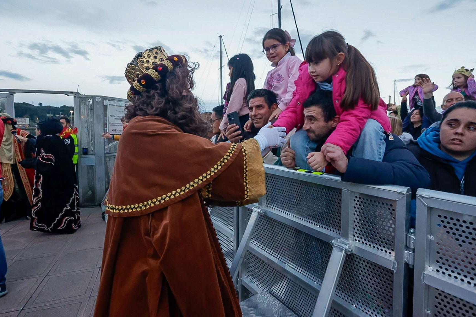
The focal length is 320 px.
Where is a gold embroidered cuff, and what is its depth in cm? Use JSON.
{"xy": [252, 172], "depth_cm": 133.6}
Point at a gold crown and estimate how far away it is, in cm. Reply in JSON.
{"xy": [144, 63], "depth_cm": 149.1}
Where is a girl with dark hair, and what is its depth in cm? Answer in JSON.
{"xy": [345, 100], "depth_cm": 145.0}
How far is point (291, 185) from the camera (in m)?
1.508
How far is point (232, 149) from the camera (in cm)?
133.0
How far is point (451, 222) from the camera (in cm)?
96.3
